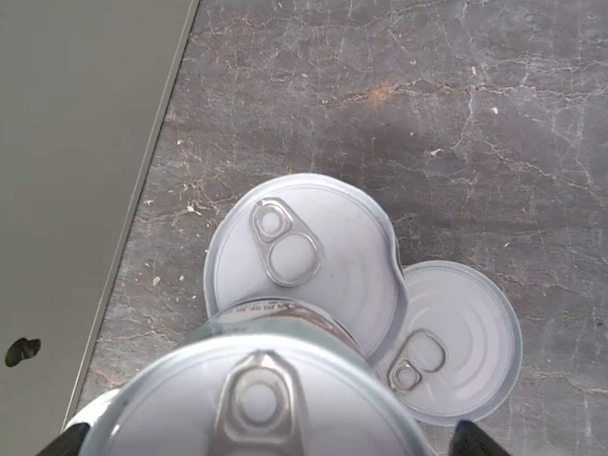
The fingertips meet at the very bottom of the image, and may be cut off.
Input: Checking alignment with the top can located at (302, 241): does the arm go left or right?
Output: right
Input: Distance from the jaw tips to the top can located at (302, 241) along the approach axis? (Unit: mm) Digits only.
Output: 62
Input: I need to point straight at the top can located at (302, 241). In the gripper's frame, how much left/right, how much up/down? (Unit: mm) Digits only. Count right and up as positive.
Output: 13, 22
